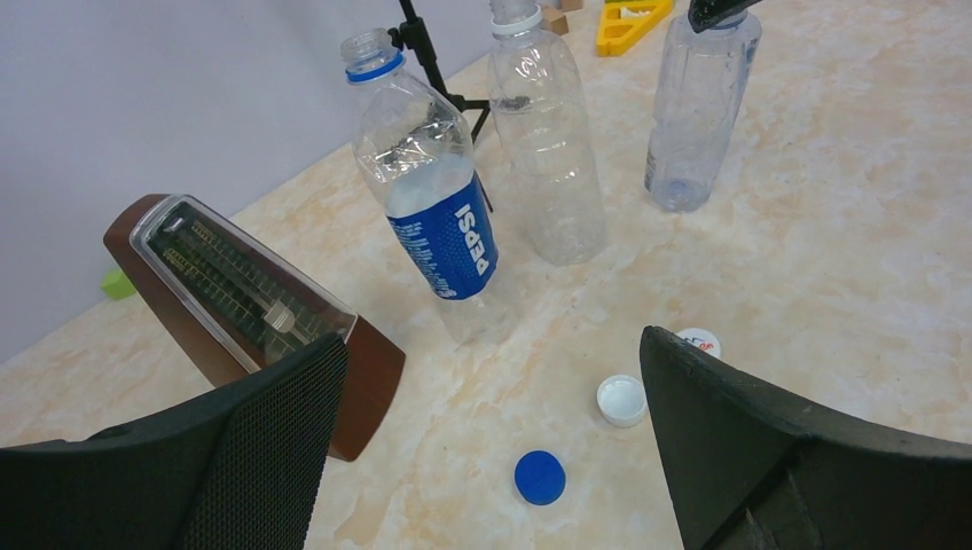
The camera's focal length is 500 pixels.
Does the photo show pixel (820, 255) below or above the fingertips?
above

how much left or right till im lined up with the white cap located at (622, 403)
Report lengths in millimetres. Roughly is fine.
right: 81 millimeters

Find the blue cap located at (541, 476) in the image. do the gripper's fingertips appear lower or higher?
higher

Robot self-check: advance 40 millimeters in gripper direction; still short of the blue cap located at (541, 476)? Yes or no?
no

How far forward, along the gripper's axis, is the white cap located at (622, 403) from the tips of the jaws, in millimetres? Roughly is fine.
~58 millimeters

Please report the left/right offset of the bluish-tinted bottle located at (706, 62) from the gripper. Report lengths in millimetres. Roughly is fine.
right: 134 millimeters

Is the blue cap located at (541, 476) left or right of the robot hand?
right

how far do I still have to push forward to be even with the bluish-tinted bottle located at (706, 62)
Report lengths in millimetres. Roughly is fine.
~222 millimeters

